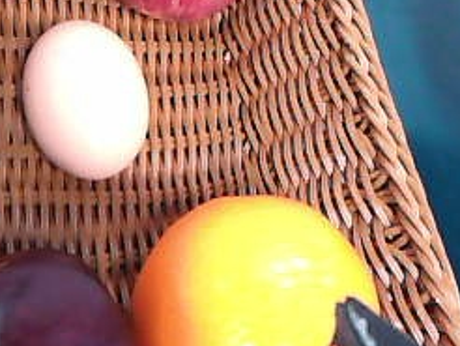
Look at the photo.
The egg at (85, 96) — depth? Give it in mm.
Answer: 290 millimeters
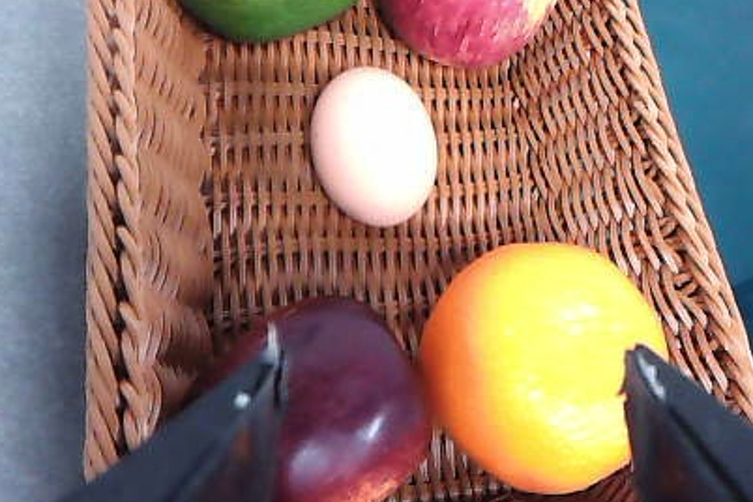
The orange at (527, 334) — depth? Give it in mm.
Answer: 251 millimeters
